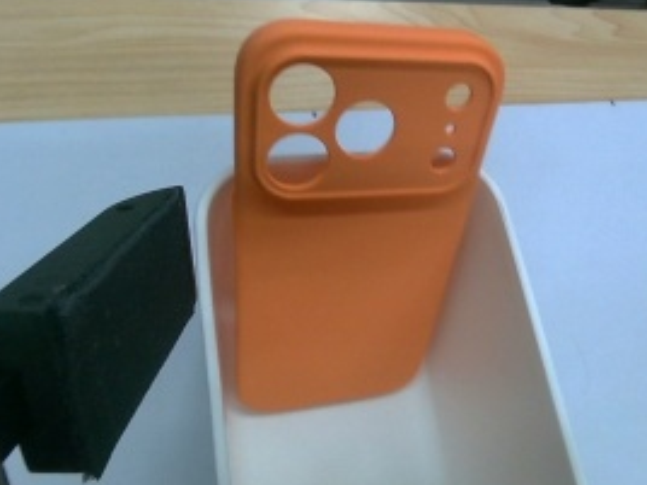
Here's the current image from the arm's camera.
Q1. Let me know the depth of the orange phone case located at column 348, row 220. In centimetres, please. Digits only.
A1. 16.3

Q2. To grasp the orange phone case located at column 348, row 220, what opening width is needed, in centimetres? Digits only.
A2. 7.5

